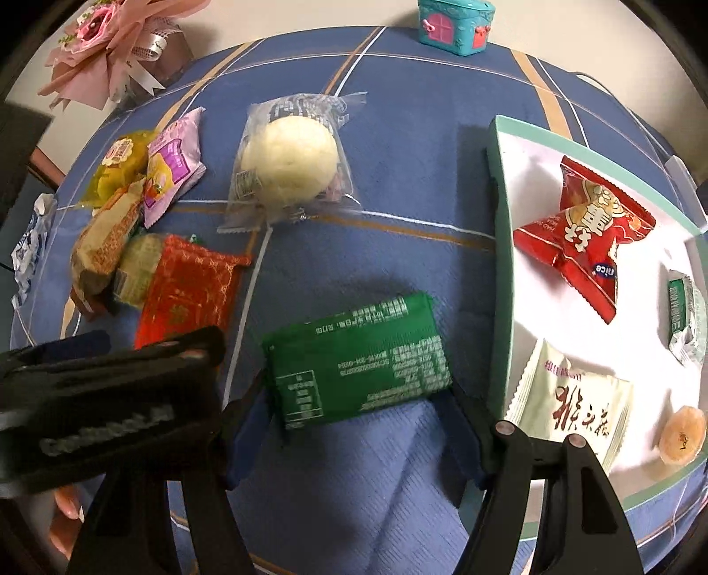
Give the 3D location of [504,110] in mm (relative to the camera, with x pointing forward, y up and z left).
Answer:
(161, 166, -130)

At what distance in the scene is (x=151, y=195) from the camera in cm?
14.9

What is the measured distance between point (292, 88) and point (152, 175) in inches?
5.96

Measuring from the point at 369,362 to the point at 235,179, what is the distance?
12.4cm

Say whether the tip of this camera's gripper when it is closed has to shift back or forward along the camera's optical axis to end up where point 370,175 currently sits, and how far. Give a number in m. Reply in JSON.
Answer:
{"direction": "forward", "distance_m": 0.023}

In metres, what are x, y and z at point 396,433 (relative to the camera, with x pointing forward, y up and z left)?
(0.113, -0.059, -0.020)

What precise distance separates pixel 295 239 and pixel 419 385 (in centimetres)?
10.1

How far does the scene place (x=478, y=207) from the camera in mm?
139

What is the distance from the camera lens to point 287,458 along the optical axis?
0.374 ft

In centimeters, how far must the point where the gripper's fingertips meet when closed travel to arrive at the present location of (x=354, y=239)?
7.2

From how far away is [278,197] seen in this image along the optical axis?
13.5 cm

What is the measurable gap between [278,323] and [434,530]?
13.5 cm

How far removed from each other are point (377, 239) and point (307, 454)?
4.52 inches

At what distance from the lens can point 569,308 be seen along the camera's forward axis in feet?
0.382

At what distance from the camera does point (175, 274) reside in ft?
0.425

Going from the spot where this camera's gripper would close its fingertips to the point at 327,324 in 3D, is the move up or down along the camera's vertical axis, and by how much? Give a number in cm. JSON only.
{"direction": "up", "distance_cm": 2.8}

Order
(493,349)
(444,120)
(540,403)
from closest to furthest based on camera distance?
(540,403) < (493,349) < (444,120)

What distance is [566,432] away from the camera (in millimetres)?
82

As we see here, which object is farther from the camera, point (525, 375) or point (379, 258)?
point (379, 258)

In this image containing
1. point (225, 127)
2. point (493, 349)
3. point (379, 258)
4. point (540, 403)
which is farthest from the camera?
point (225, 127)

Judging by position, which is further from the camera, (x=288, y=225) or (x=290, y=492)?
(x=288, y=225)

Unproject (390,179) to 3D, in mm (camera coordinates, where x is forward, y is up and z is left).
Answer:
(150, 75, -23)

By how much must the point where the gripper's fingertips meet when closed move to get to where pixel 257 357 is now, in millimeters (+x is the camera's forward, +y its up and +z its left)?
(0, 9, 49)

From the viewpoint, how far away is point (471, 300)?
12.6cm

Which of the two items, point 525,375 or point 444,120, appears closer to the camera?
point 525,375

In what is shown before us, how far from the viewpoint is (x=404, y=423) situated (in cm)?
11.4

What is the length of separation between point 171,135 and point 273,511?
10.42 inches
